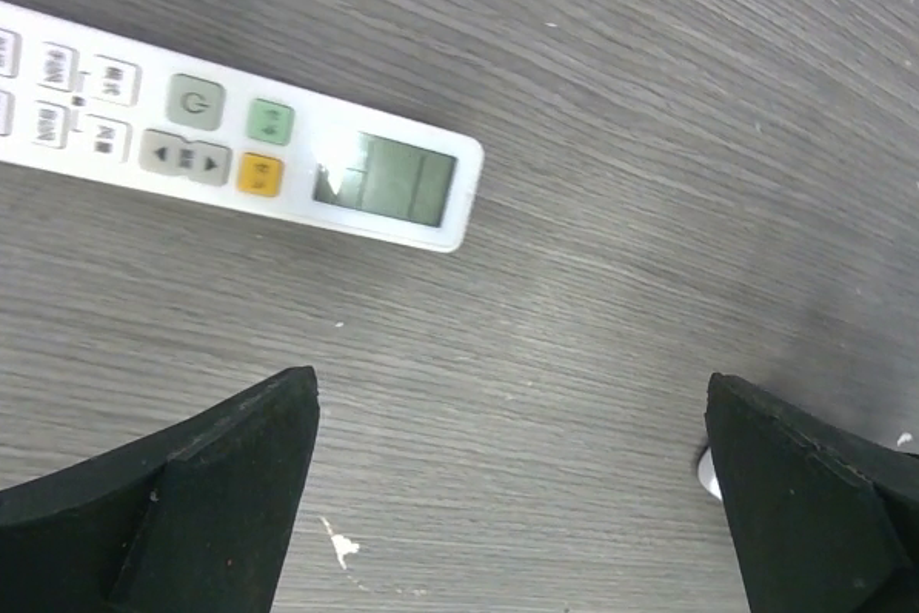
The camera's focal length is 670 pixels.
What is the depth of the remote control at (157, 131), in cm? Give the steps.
Physical size ≈ 3.5 cm
Edge pixels: (141, 190), (180, 53)
Size in the image = √((180 - 141)² + (190 - 53)²) = 142 px
Depth = focal length × physical size / size in the image = 670 × 3.5 / 142 = 16.5 cm
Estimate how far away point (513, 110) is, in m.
0.215
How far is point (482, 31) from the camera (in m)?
0.205
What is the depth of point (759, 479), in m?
0.117
